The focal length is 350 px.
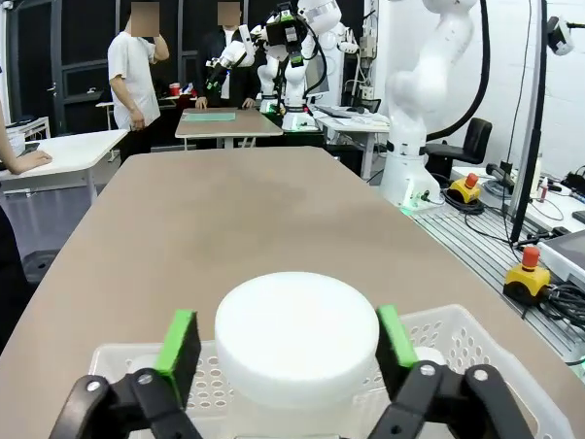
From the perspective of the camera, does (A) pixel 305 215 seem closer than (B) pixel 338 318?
No

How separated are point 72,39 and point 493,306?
5.150 meters

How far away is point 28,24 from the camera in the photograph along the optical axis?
123.62 inches

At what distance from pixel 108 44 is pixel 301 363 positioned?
509.1 cm

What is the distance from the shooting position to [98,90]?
405.7cm

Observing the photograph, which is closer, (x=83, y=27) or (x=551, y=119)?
(x=551, y=119)

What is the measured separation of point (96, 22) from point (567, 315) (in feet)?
17.204

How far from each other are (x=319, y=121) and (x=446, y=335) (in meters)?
2.094

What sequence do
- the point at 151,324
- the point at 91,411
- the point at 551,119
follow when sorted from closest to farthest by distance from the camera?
1. the point at 91,411
2. the point at 151,324
3. the point at 551,119

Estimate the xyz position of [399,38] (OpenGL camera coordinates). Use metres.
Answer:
(1.387, 2.332, -3.981)

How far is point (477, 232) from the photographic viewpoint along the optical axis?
887 millimetres

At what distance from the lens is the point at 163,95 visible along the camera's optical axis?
13.518 feet

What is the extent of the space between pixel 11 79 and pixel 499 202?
5327 mm

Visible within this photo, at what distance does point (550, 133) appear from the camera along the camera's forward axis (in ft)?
7.192

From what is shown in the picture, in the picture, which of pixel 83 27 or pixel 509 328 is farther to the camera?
pixel 83 27

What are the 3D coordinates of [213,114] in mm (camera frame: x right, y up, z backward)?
(-583, 780, -2480)

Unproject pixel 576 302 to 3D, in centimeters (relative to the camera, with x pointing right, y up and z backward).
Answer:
(59.5, -17.2, -54.8)

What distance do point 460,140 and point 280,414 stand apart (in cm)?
373.2

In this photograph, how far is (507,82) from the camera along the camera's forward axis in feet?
8.335

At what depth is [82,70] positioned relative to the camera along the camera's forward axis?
384.4cm

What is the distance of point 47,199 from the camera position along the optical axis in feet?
9.503

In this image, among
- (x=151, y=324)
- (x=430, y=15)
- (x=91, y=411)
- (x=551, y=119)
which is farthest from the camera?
(x=430, y=15)

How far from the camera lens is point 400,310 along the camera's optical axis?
380 millimetres
